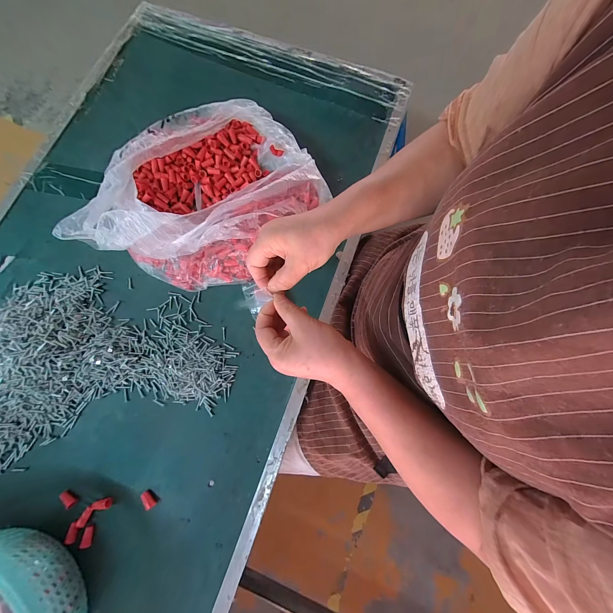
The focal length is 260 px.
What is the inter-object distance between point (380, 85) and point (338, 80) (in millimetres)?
87

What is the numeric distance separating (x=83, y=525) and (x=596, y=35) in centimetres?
66.4

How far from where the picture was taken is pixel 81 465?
1.217 feet

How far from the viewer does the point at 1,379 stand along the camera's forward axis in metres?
0.370

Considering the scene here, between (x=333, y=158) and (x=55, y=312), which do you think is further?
(x=333, y=158)

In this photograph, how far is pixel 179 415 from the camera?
0.387 m

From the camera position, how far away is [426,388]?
24.2 centimetres

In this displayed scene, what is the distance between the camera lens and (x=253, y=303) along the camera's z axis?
0.425 m

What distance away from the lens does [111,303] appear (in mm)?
423

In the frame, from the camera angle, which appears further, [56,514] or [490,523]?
[56,514]

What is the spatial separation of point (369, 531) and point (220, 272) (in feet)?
3.979

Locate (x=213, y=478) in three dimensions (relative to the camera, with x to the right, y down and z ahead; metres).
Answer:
(-0.133, 0.246, 0.372)

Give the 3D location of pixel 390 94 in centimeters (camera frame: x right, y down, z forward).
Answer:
(16.9, -42.6, 52.4)

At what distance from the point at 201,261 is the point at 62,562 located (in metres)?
0.419

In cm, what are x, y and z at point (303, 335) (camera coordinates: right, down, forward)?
(-0.4, 3.0, 26.6)

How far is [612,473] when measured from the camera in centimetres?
12.0

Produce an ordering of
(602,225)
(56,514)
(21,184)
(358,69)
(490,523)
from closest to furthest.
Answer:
(602,225)
(490,523)
(56,514)
(21,184)
(358,69)

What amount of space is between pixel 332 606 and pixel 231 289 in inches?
45.05

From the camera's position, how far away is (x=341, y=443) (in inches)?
15.03

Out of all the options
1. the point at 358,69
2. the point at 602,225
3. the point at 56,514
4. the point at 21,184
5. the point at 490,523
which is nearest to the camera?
the point at 602,225

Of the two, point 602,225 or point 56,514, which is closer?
point 602,225

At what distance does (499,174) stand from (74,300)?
55.9 centimetres

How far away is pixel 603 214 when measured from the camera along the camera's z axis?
0.132 m
